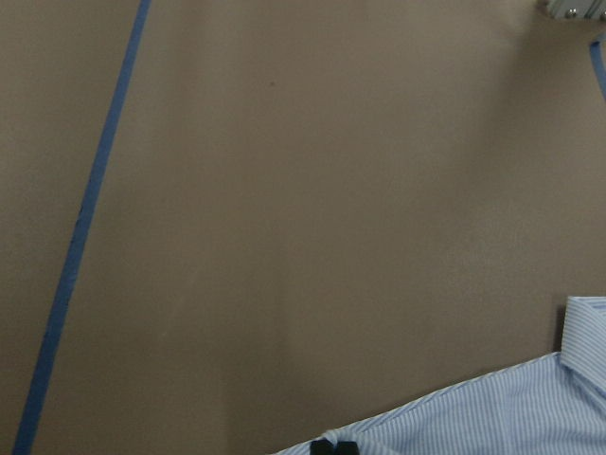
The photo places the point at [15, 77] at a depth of 35.3 centimeters.
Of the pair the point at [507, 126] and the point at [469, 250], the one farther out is the point at [507, 126].
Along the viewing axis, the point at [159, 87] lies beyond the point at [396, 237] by 5.5 centimeters.
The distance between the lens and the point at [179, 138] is 32.9 centimeters.
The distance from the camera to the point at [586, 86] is 36.4 centimeters.
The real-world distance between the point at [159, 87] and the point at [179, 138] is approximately 5.6 centimeters.
